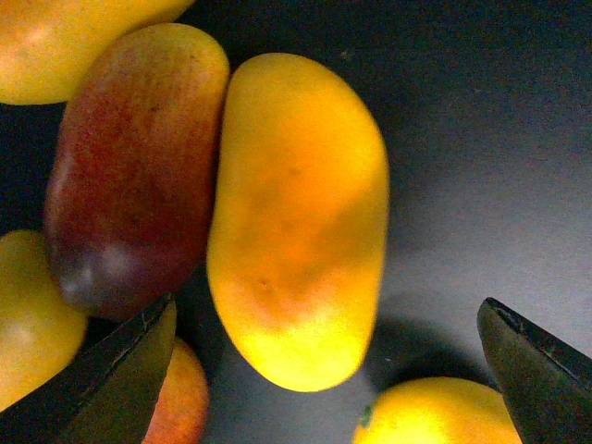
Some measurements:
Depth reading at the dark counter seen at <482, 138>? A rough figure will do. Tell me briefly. 15 cm from the camera.
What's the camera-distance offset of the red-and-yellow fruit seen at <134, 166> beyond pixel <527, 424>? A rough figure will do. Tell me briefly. 4 cm more distance.
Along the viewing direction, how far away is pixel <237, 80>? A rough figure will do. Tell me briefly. Depth: 13 cm.
